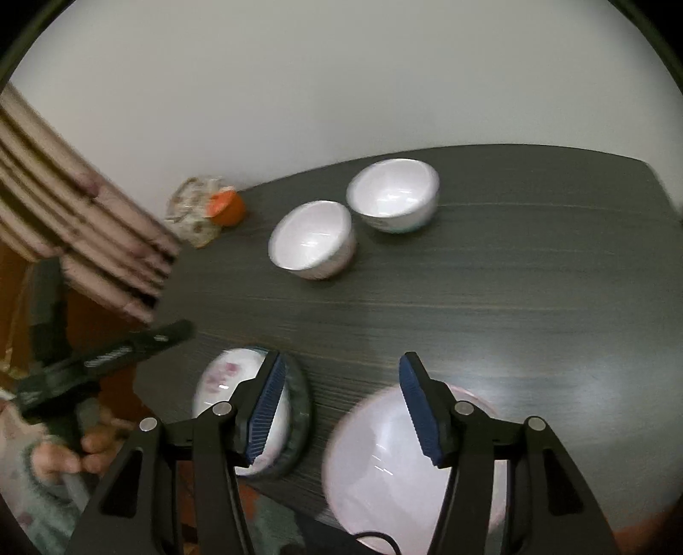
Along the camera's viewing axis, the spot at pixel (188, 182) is 56.0 cm out.
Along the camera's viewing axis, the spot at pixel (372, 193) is 35.8 cm out.
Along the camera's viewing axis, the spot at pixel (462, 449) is 5.6 cm out.
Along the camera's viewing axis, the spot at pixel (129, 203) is 75.6 cm out.
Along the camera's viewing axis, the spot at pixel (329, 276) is 34.4 cm out.
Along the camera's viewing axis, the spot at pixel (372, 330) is 31.0 cm out.
